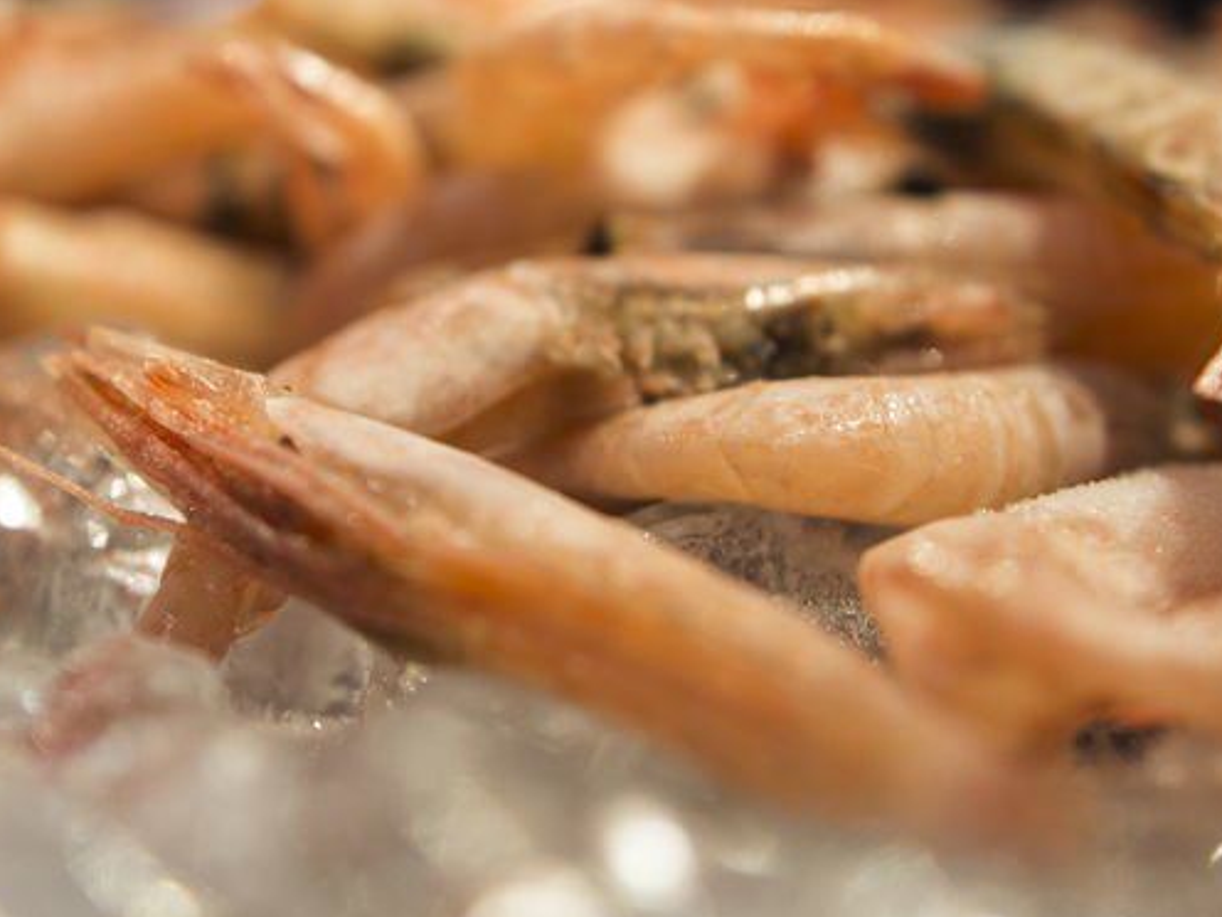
i need the depth for the point at (742, 797)
A rough figure will do. Answer in a sentence.
From the look of it, the point at (742, 797) is 12 cm from the camera.
What's the straight distance from the point at (742, 797) over to the point at (171, 910)? A rough figure will do. Answer in a sentence.
The direct distance between the point at (742, 797) and the point at (171, 910) works out to 3 cm.
At what distance from the camera does the point at (649, 676) appear? A rough figure will do. Answer in a sentence.
Along the camera's viewing axis, the point at (649, 676) is 12 cm out.
How far does the camera sit from the shrimp located at (538, 597)? A rough figure will do. Answer in a sentence.
Measured from the camera, the shrimp located at (538, 597) is 13 cm away.
what depth is the point at (171, 910) at
A rough figure will do. Answer in a sentence.
Looking through the camera, the point at (171, 910) is about 12 cm away.
Quick one: depth of the point at (323, 846)? A rough figure will do. Answer in a sentence.
The point at (323, 846) is at a depth of 12 cm.
